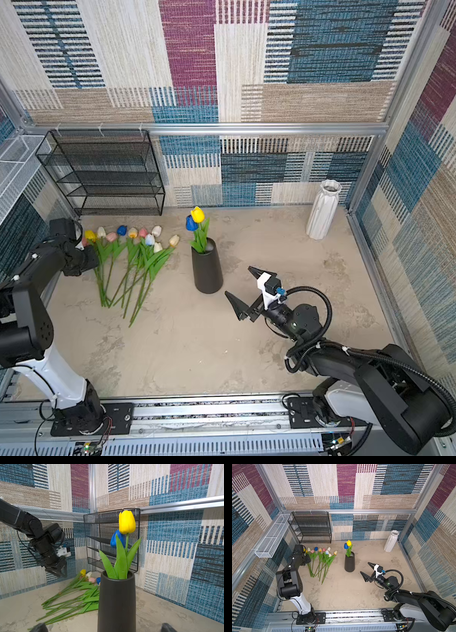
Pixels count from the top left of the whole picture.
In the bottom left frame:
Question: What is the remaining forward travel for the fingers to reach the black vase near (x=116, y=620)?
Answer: 9.7 centimetres

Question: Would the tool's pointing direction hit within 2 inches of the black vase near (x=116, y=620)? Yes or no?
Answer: No

